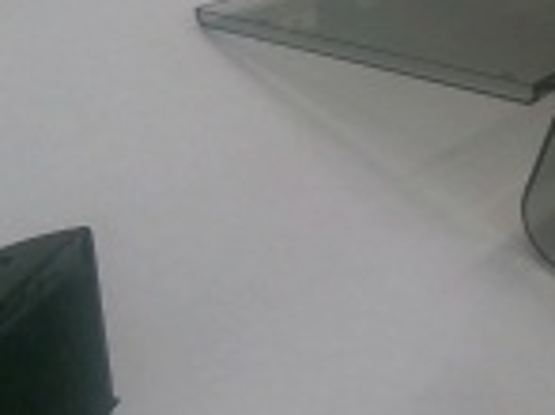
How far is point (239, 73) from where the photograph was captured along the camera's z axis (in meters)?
0.256

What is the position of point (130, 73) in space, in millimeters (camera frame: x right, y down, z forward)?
(-41, -38, 247)

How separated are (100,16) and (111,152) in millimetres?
70

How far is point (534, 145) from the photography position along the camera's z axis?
25.0cm

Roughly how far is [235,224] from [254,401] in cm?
5.3

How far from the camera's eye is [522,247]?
21.1cm

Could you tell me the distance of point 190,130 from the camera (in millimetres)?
230

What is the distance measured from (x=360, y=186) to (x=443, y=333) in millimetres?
53

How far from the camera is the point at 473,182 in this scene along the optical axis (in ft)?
0.752

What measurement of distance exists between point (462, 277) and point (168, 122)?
3.57 inches

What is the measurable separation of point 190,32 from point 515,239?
0.124 meters

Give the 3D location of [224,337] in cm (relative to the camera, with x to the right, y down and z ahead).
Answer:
(-1.0, 2.7, 17.5)

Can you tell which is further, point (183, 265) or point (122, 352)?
point (183, 265)

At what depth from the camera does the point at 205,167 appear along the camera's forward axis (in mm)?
218

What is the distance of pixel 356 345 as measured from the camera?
0.178 metres

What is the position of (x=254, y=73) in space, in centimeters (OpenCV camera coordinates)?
(-0.6, -4.1, 25.7)

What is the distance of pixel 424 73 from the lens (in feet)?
0.699

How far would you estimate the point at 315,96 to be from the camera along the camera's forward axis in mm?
252

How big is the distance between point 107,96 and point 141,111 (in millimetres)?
11
